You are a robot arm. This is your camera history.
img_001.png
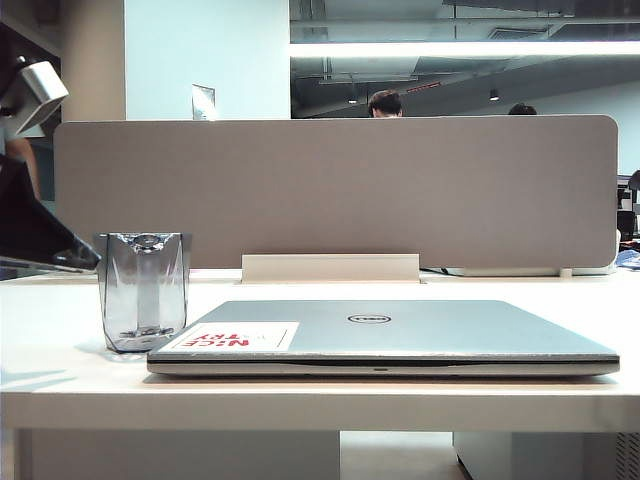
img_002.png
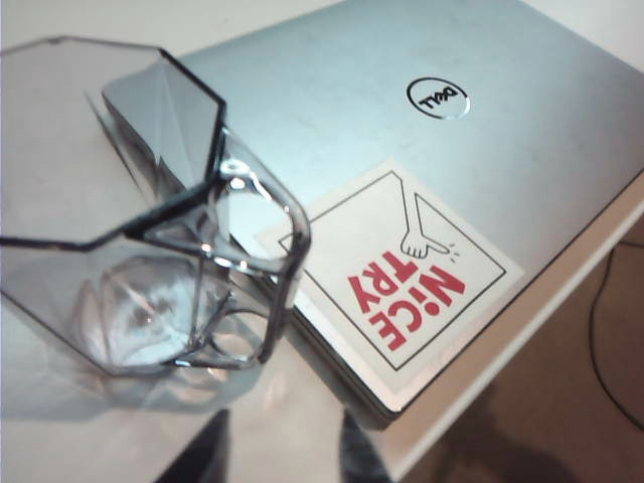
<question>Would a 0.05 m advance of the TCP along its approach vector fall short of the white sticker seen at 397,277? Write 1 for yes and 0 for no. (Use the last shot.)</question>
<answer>1</answer>
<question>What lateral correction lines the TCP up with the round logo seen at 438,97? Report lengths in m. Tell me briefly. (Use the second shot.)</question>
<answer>0.074 m to the right.</answer>
